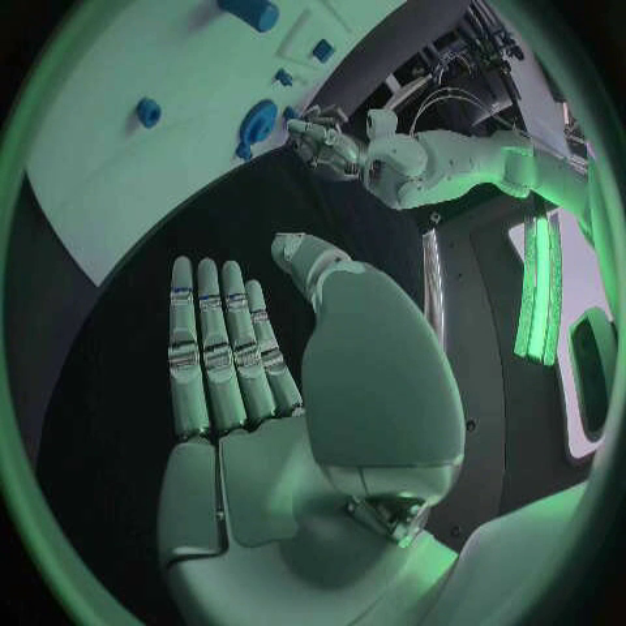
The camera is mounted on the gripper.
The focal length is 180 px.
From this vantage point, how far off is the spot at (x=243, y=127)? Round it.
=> Around 7 in.
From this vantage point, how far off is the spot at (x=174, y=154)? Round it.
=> Around 4 in.
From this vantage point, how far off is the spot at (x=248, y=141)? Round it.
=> Around 7 in.
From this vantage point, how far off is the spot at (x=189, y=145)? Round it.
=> Around 5 in.
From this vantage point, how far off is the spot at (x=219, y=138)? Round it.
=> Around 6 in.
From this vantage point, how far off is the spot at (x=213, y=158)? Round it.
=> Around 7 in.
